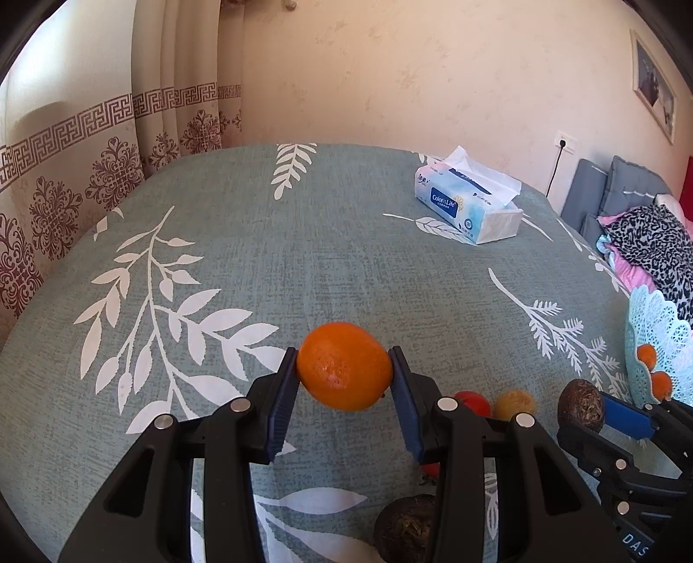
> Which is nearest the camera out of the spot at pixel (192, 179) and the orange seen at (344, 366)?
orange seen at (344, 366)
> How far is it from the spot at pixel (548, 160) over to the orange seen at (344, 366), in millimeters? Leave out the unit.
1509
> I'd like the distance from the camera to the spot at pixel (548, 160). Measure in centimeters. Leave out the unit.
95.1
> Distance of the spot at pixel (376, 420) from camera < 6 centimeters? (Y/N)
N
